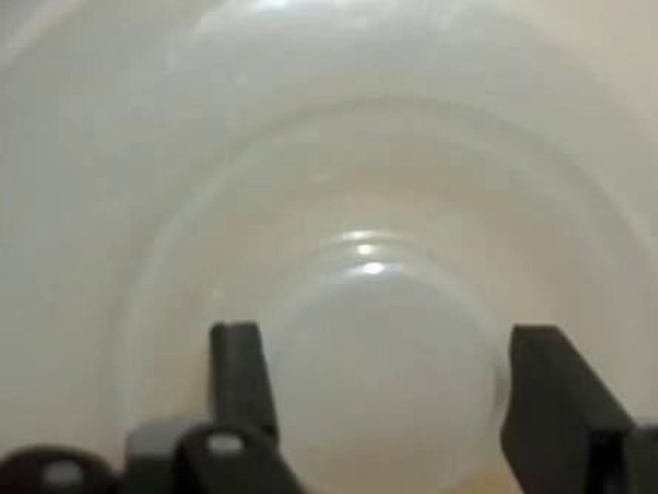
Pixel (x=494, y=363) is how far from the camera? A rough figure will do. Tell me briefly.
Roughly 192 millimeters from the viewpoint.

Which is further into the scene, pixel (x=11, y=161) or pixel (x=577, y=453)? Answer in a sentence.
The more distant is pixel (x=11, y=161).

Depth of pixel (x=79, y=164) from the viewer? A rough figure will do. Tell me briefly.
Roughly 181 millimeters.

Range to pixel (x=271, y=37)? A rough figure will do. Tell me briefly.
180 millimeters from the camera.

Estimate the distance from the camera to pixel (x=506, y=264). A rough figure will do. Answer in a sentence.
The camera is 194 millimeters from pixel (x=506, y=264).

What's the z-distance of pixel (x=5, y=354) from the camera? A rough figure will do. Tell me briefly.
184 millimeters from the camera.

